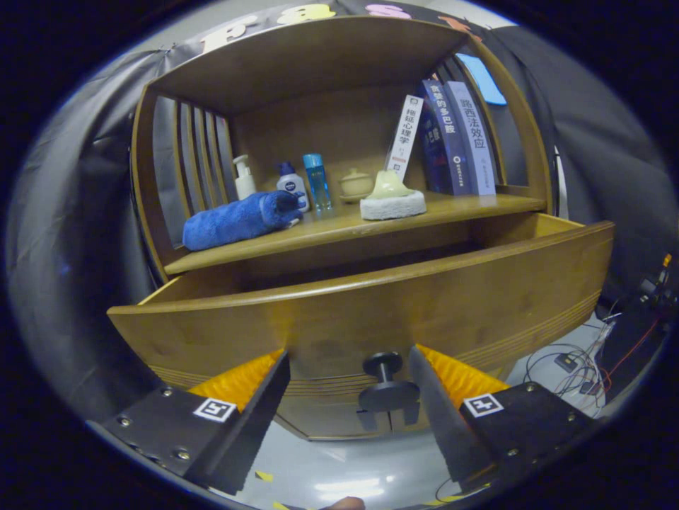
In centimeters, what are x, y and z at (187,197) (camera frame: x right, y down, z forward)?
(-26.5, -11.7, 32.8)

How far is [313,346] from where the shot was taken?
13.9cm

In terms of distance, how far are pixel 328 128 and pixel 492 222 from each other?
0.441 m

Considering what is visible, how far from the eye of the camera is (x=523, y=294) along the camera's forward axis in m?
0.130

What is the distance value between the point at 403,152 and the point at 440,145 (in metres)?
0.069

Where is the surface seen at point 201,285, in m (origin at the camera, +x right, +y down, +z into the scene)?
(-0.204, 0.048, 0.296)

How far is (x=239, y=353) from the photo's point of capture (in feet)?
0.468

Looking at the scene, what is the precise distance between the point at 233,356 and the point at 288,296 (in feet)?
0.257

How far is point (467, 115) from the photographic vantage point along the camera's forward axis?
0.869 feet

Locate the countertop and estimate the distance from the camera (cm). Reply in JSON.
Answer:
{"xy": [458, 206], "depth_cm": 24.8}

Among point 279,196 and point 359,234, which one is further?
point 279,196

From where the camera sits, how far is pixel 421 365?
11.3cm

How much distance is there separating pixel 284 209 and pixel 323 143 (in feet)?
0.987

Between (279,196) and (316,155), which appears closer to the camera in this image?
(279,196)

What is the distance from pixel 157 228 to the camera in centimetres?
25.0

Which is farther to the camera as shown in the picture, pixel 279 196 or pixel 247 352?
pixel 279 196

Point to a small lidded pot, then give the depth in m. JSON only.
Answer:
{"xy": [356, 184], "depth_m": 0.444}

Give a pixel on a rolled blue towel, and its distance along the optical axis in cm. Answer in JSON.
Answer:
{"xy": [239, 220], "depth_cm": 28.1}

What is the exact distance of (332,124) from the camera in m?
0.489

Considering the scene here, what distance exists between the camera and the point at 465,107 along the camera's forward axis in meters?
0.260
